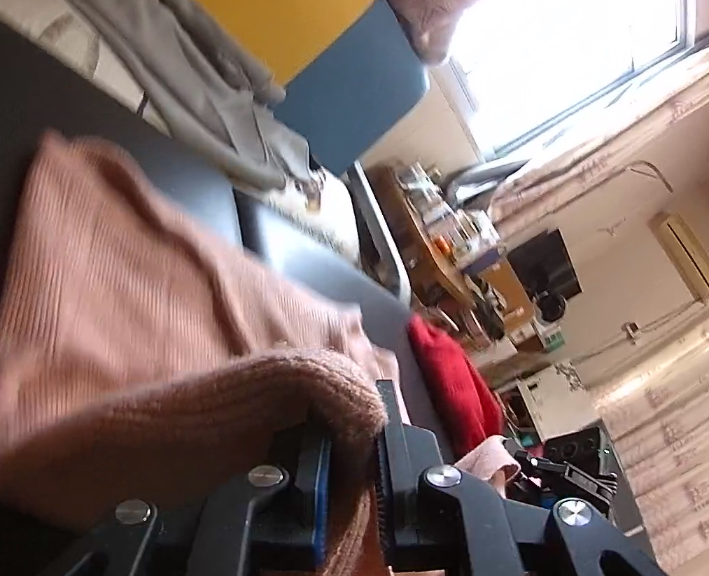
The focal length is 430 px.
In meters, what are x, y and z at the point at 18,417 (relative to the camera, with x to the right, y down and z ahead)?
(-0.160, 0.063, 0.152)

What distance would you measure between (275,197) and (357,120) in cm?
42.9

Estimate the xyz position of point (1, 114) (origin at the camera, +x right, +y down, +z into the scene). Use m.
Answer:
(-0.276, -0.133, 0.231)

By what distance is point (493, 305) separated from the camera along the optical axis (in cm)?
220.5

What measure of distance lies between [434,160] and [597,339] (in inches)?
86.08

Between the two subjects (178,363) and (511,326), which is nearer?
(178,363)

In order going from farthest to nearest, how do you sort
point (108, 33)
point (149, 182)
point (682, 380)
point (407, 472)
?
point (682, 380)
point (108, 33)
point (149, 182)
point (407, 472)

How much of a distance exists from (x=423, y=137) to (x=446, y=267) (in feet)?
1.746

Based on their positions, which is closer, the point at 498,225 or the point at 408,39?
the point at 408,39

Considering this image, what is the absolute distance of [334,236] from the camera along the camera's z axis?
1064 mm

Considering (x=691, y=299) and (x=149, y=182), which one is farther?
(x=691, y=299)

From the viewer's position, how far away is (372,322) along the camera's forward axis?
712mm

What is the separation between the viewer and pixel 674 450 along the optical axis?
234.0cm

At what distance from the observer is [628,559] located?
5.1 centimetres

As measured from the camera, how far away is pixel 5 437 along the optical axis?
140 millimetres

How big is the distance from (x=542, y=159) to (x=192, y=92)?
163.2cm

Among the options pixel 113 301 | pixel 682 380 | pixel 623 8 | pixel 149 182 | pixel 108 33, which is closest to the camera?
pixel 113 301

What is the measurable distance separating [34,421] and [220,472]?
0.429 ft

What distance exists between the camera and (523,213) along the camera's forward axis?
1.965m

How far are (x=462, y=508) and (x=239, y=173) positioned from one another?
2.609 ft

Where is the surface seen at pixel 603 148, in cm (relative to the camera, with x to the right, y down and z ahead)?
(118.0, -65.3, 171.1)

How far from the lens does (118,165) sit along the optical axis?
290 millimetres

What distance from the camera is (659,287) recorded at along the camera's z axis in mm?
2782
